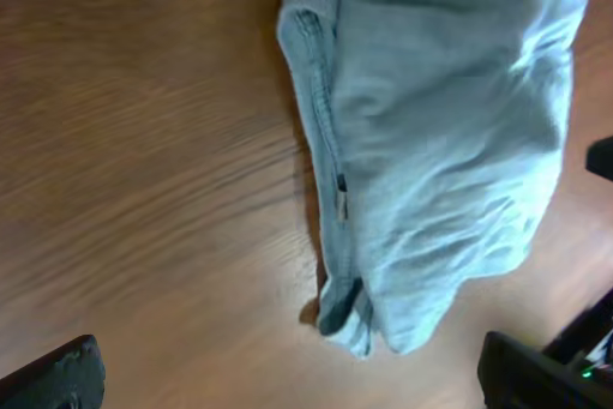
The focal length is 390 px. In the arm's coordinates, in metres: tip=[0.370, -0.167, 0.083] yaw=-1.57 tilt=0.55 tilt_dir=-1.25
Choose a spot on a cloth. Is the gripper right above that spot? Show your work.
Cloth: at (432, 78)
Where the gripper would land: (185, 237)
Error right in the picture ≈ 0.119 m
Error up in the picture ≈ 0.070 m
Picture right, in the arm's axes = (cos(yaw), sin(yaw)) = (cos(-1.57), sin(-1.57)) = (0.001, -1.000)
Picture up, in the arm's axes = (-sin(yaw), cos(yaw)) = (1.000, 0.001)
Move = error right × picture right + error up × picture up = 0.119 × (0.001, -1.000) + 0.070 × (1.000, 0.001) = (0.070, -0.119) m
Goal = tip + move = (0.370, -0.167) + (0.070, -0.119) = (0.440, -0.286) m
Length of the move = √(0.070² + (-0.119)²) = 0.138 m
Lined up (within 0.02 m)? 0.138 ≥ 0.02, so no
